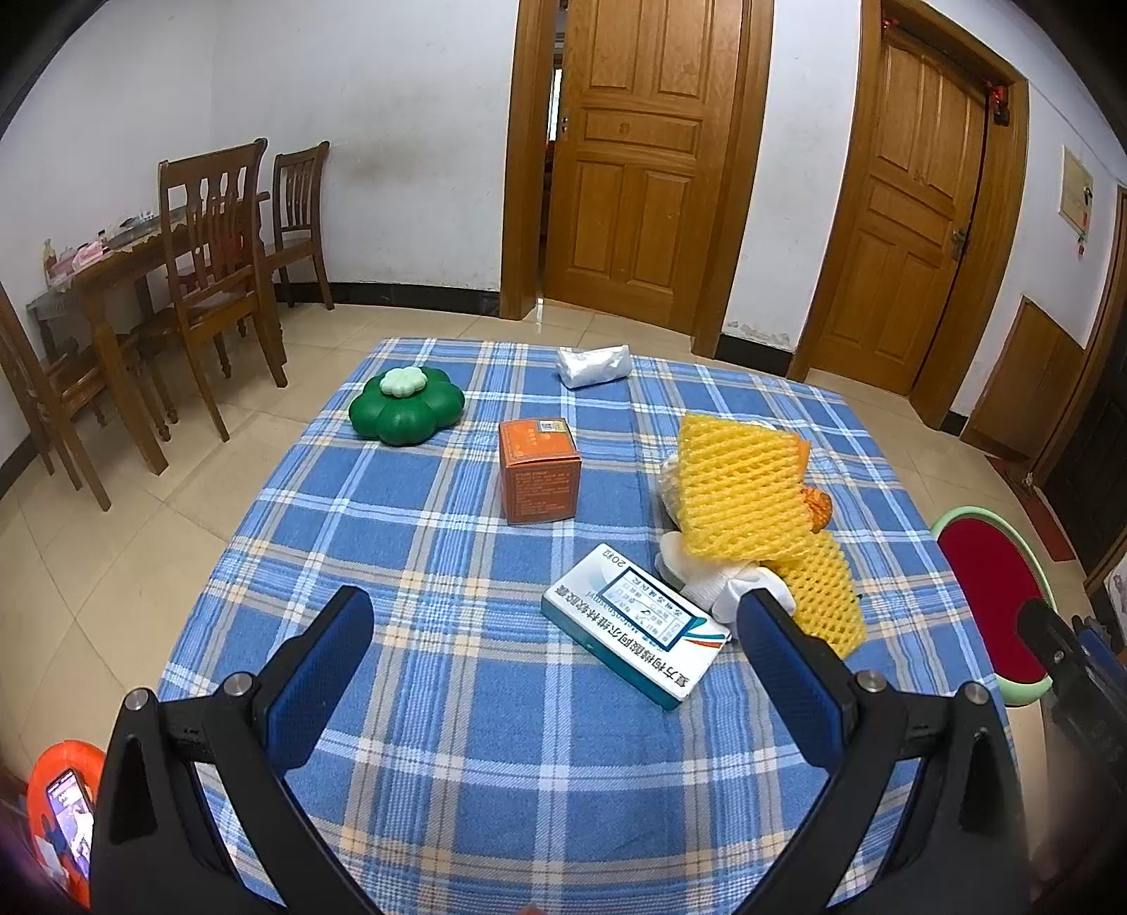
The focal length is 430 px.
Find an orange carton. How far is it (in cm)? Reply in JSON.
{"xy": [539, 471], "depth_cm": 24.7}
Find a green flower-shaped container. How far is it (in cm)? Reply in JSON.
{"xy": [406, 405], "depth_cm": 31.9}
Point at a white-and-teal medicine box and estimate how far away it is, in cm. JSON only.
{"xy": [634, 622], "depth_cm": 20.3}
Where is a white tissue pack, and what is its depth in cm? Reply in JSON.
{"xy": [593, 364], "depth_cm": 40.1}
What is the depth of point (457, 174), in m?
1.519
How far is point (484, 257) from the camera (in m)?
1.758
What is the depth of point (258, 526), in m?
0.246
